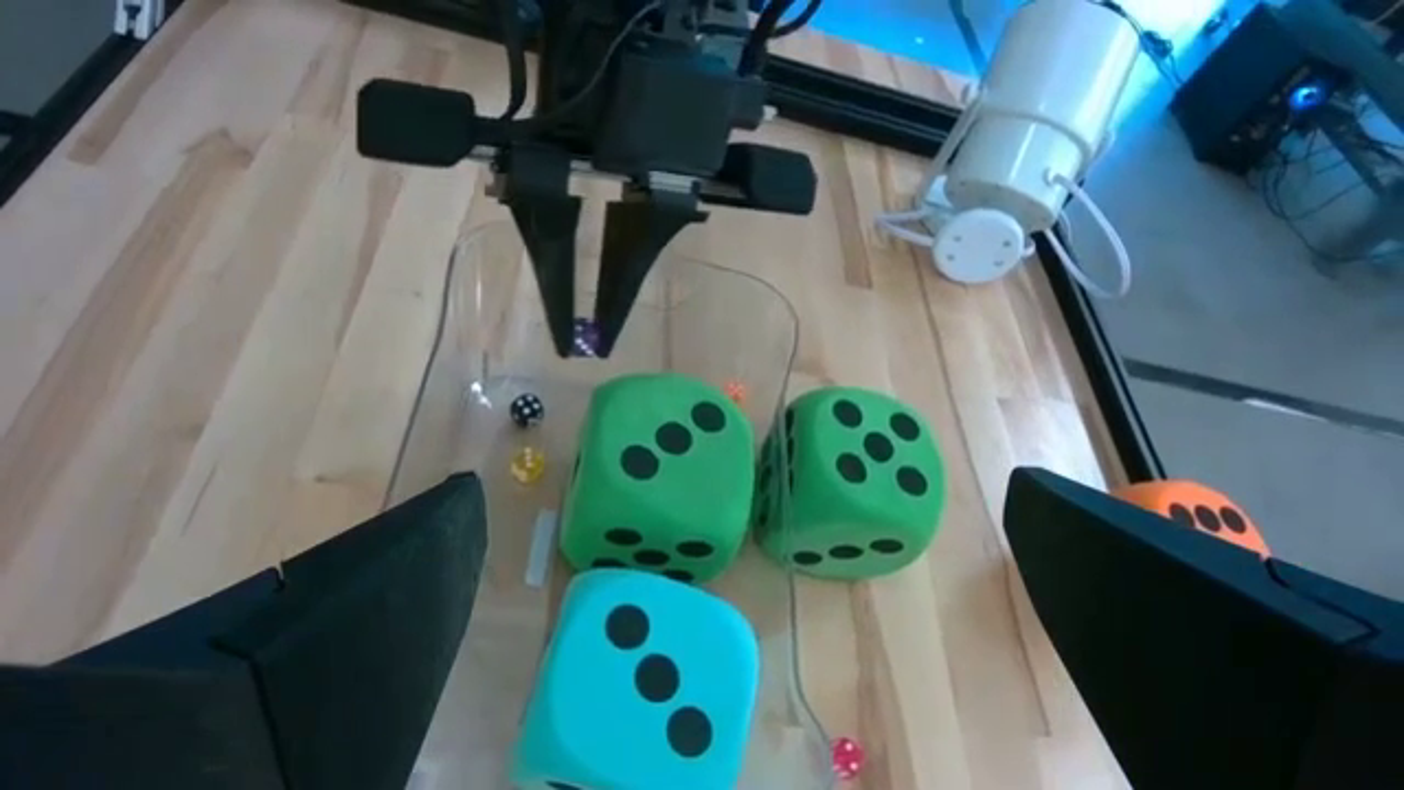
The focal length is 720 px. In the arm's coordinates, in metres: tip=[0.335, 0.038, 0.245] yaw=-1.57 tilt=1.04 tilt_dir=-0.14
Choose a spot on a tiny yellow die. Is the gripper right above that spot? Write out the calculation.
Tiny yellow die: pixel (523, 464)
Going straight down, the gripper lands at: (610, 754)
Error right in the picture ≈ -0.049 m
Error up in the picture ≈ 0.154 m
Picture right, in the arm's axes = (cos(yaw), sin(yaw)) = (cos(-1.57), sin(-1.57)) = (0.001, -1.000)
Picture up, in the arm's axes = (-sin(yaw), cos(yaw)) = (1.000, 0.001)
Move = error right × picture right + error up × picture up = -0.049 × (0.001, -1.000) + 0.154 × (1.000, 0.001) = (0.154, 0.049) m
New position = tip + move = (0.335, 0.038) + (0.154, 0.049) = (0.489, 0.087) m
Distance to move = √(0.154² + 0.049²) = 0.162 m
Lined up (within 0.02 m)? 0.162 ≥ 0.02, so no
